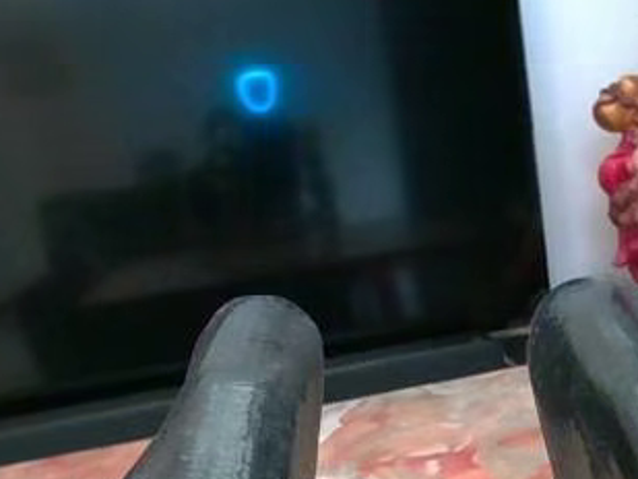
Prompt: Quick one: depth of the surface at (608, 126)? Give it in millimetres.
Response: Approx. 1291 millimetres

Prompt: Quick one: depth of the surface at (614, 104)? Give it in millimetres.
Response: Approx. 1274 millimetres

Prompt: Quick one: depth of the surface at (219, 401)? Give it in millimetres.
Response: Approx. 76 millimetres

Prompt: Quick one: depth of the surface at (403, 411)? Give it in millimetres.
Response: Approx. 770 millimetres

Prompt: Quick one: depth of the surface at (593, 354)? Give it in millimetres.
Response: Approx. 82 millimetres

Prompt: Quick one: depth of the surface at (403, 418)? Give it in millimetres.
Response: Approx. 751 millimetres

